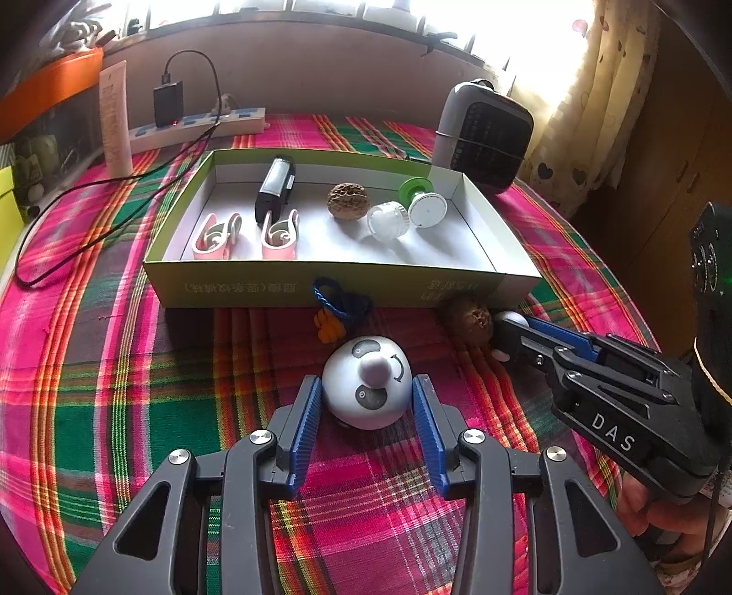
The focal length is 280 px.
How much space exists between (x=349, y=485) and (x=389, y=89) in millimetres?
639

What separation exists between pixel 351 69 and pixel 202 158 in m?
0.366

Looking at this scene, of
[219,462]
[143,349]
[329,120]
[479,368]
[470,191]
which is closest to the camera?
[219,462]

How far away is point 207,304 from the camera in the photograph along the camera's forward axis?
134 millimetres

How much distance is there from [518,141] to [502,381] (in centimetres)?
27.9

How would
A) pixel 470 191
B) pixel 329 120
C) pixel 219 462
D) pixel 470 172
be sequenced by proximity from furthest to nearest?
pixel 329 120 → pixel 470 172 → pixel 470 191 → pixel 219 462

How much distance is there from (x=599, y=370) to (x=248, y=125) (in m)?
0.437

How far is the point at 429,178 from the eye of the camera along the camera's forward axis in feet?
0.812

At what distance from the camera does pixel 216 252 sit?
0.142m

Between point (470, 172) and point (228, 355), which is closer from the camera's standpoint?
point (228, 355)

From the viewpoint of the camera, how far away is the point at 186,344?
4.84 inches

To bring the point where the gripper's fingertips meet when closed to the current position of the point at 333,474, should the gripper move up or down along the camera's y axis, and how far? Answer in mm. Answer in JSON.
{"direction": "down", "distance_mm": 34}

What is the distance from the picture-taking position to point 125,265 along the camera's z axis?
0.468ft

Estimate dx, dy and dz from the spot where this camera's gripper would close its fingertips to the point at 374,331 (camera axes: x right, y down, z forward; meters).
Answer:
(0.005, -0.023, 0.022)

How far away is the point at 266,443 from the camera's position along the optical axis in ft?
0.241

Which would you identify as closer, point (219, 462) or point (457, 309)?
point (219, 462)

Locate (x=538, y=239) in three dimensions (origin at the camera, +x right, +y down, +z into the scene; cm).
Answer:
(20.3, -8.4, 28.0)

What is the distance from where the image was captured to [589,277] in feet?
0.865

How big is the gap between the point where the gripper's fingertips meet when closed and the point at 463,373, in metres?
0.057

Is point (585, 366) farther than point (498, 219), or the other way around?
point (498, 219)

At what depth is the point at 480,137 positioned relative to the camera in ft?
0.821

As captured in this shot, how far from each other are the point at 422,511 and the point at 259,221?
201 mm

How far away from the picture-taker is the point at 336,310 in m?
0.125

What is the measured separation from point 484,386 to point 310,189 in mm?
205

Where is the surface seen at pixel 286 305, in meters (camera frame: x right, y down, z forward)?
(-0.042, -0.003, 0.147)

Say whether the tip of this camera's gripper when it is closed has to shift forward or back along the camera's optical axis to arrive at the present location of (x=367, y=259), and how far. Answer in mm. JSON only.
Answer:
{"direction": "forward", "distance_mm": 56}

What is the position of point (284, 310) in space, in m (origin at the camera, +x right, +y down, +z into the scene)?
(-0.044, 0.000, 0.149)
